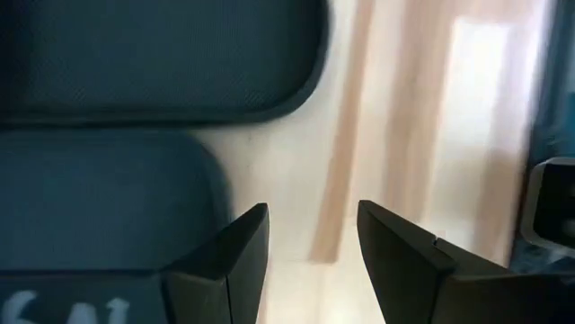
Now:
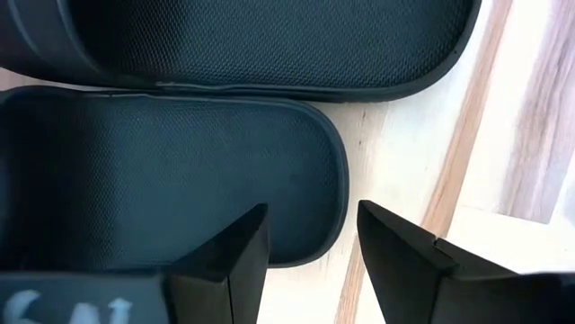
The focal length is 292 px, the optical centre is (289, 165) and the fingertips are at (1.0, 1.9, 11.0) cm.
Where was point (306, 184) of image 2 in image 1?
[189, 215]
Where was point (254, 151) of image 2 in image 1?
[131, 181]
